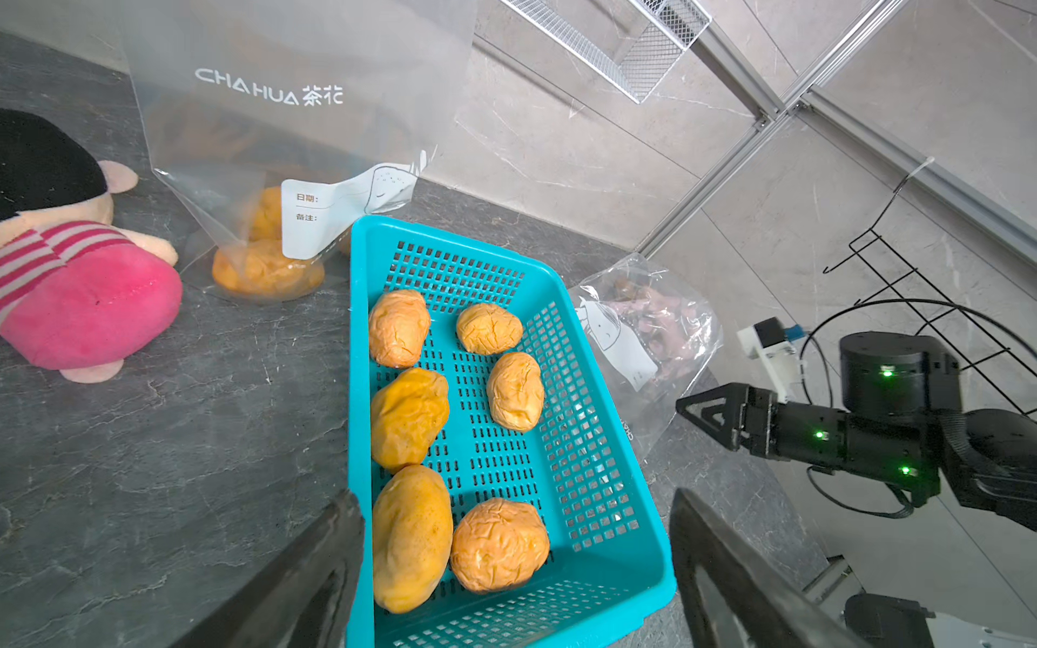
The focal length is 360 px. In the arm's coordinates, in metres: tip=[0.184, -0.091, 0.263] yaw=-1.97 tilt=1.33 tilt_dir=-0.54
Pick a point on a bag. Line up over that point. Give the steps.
Bag: at (297, 100)
Spot straight below the gripper: (368, 617)
Gap right in the image: about -0.138 m
Gap up in the image: about 0.214 m
Image right, in the arm's axes = (cos(yaw), sin(yaw)) = (cos(-1.97), sin(-1.97)) = (-0.389, -0.921)
Image up, in the arm's axes = (-sin(yaw), cos(yaw)) = (0.921, -0.389)
Move = gap right * image right + gap up * image up = -0.138 * (-0.389, -0.921) + 0.214 * (0.921, -0.389) = (0.251, 0.044) m
New position = tip + move = (0.184, -0.091) + (0.251, 0.044) = (0.435, -0.047) m
Distance to move = sqrt(0.251^2 + 0.044^2) = 0.255 m
Lined up before the move (within 0.02 m)? 0.255 >= 0.02, so no
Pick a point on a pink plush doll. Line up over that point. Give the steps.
Pink plush doll: at (92, 289)
Spot straight below the gripper: (368, 617)
Gap right in the image: about -0.221 m
Gap up in the image: about 0.153 m
Image right, in the arm's axes = (cos(yaw), sin(yaw)) = (cos(-1.97), sin(-1.97)) = (-0.389, -0.921)
Image up, in the arm's axes = (-sin(yaw), cos(yaw)) = (0.921, -0.389)
Move = gap right * image right + gap up * image up = -0.221 * (-0.389, -0.921) + 0.153 * (0.921, -0.389) = (0.227, 0.144) m
New position = tip + move = (0.184, -0.091) + (0.227, 0.144) = (0.411, 0.053) m
Distance to move = sqrt(0.227^2 + 0.144^2) = 0.269 m
Lined up before the move (within 0.02 m)? 0.269 >= 0.02, so no
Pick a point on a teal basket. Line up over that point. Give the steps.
Teal basket: at (567, 466)
Spot straight below the gripper: (368, 617)
Gap right in the image: about 0.189 m
Gap up in the image: about 0.144 m
Image right, in the arm's axes = (cos(yaw), sin(yaw)) = (cos(-1.97), sin(-1.97)) = (-0.389, -0.921)
Image up, in the arm's axes = (-sin(yaw), cos(yaw)) = (0.921, -0.389)
Move = gap right * image right + gap up * image up = 0.189 * (-0.389, -0.921) + 0.144 * (0.921, -0.389) = (0.059, -0.230) m
New position = tip + move = (0.184, -0.091) + (0.059, -0.230) = (0.243, -0.321) m
Distance to move = sqrt(0.059^2 + (-0.230)^2) = 0.237 m
Lined up before the move (within 0.02 m)? 0.237 >= 0.02, so no
